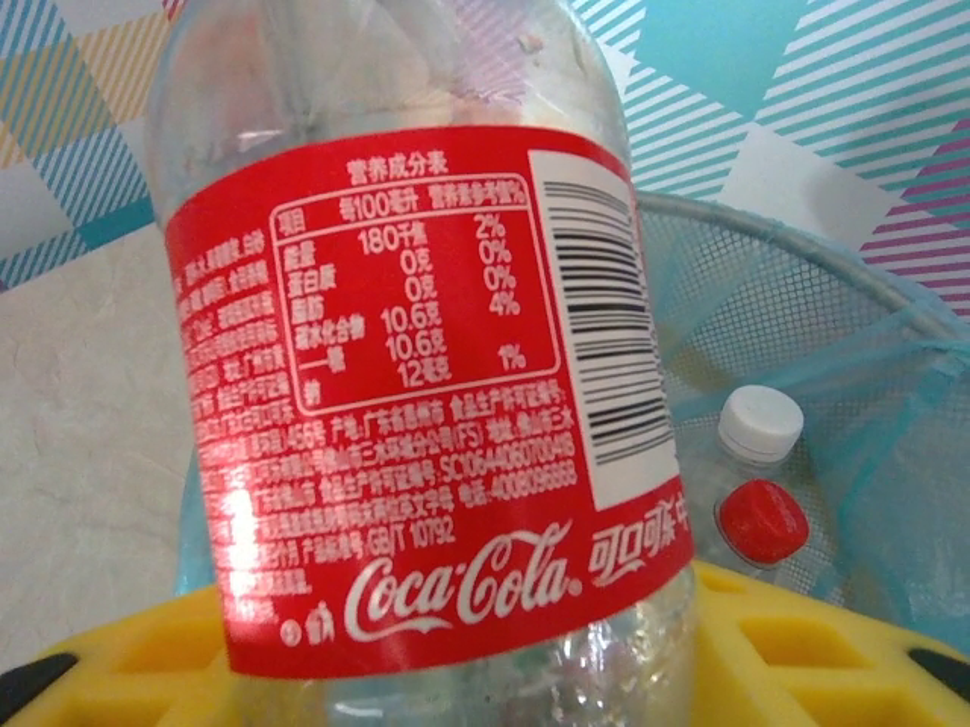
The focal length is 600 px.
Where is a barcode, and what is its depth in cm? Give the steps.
Position in the image: (587, 205)
Endpoints: (578, 158), (639, 492)
Apparent size = √((639 - 578)² + (492 - 158)²) = 340 px
Real size ≈ 3.5 cm
Depth = focal length · real size / apparent size = 600 · 3.5 / 340 = 6.2 cm
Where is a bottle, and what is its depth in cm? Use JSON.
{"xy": [446, 508], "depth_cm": 5.1}
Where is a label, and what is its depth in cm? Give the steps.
Position in the image: (435, 438)
Endpoints: (385, 136), (470, 658)
Apparent size = √((470 - 385)² + (658 - 136)²) = 529 px
Real size ≈ 4.7 cm
Depth = focal length · real size / apparent size = 600 · 4.7 / 529 = 5.3 cm
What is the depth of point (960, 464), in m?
0.21
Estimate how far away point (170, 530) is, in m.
0.44
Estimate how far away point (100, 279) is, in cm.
58.1
